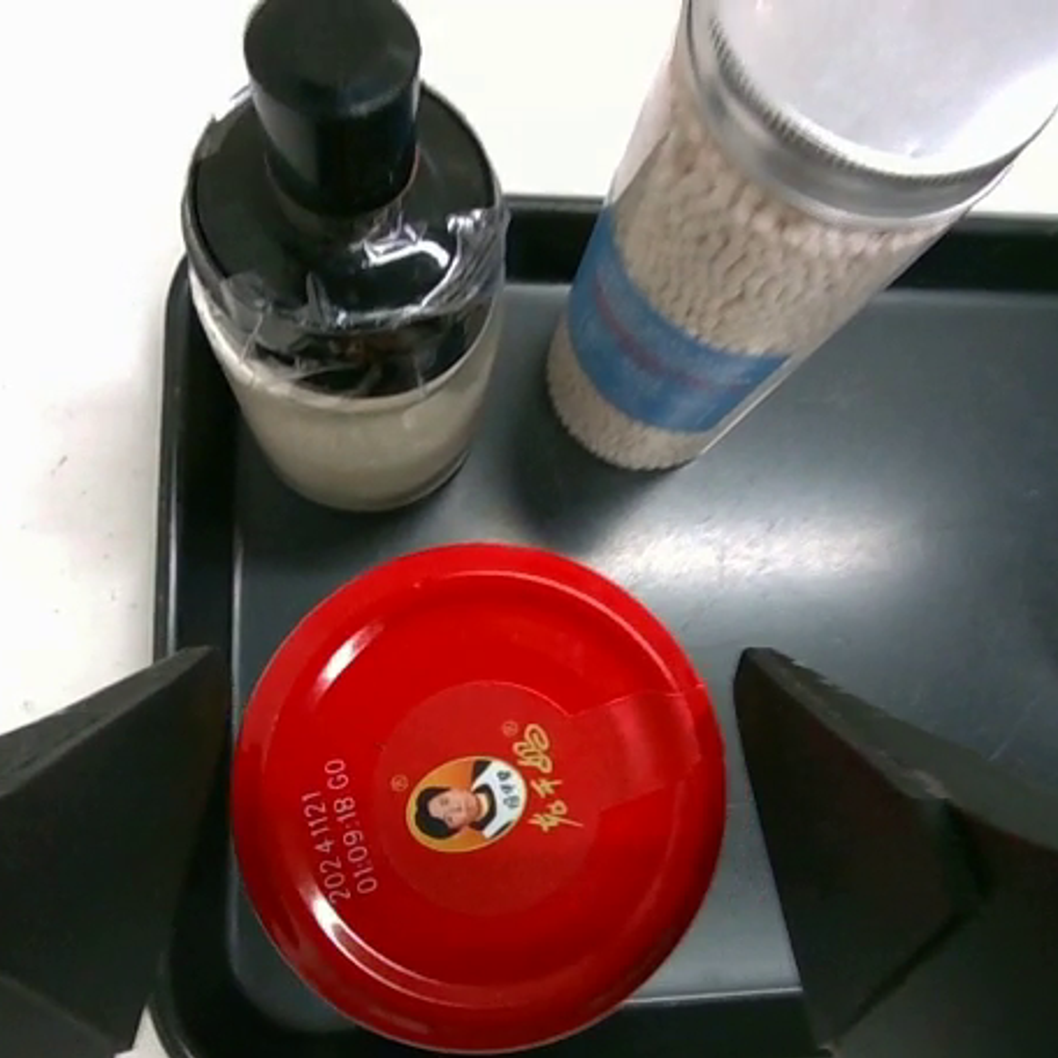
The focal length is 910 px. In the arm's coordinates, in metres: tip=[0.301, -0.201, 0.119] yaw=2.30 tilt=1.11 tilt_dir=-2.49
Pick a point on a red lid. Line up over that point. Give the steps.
Red lid: at (479, 764)
Where the gripper would land: (476, 670)
Error right in the image ≈ -0.003 m
Error up in the image ≈ -0.015 m
Image right, in the arm's axes = (cos(yaw), sin(yaw)) = (cos(2.30), sin(2.30)) = (-0.666, 0.746)
Image up, in the arm's axes = (-sin(yaw), cos(yaw)) = (-0.746, -0.666)
Move = error right × image right + error up × image up = -0.003 × (-0.666, 0.746) + (-0.015) × (-0.746, -0.666) = (0.013, 0.008) m
New position = tip + move = (0.301, -0.201) + (0.013, 0.008) = (0.314, -0.193) m
Distance to move = √(0.013² + 0.008²) = 0.015 m
Lined up before moving (within 0.02 m)? 0.015 < 0.02, so yes
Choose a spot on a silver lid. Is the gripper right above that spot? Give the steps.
Silver lid: at (880, 110)
Where the gripper would land: (476, 670)
Error right in the image ≈ 0.053 m
Error up in the image ≈ 0.076 m
Image right, in the arm's axes = (cos(yaw), sin(yaw)) = (cos(2.30), sin(2.30)) = (-0.666, 0.746)
Image up, in the arm's axes = (-sin(yaw), cos(yaw)) = (-0.746, -0.666)
Move = error right × image right + error up × image up = 0.053 × (-0.666, 0.746) + 0.076 × (-0.746, -0.666) = (-0.092, -0.011) m
New position = tip + move = (0.301, -0.201) + (-0.092, -0.011) = (0.209, -0.212) m
Distance to move = √((-0.092)² + (-0.011)²) = 0.093 m
Lined up (within 0.02 m)? 0.093 ≥ 0.02, so no
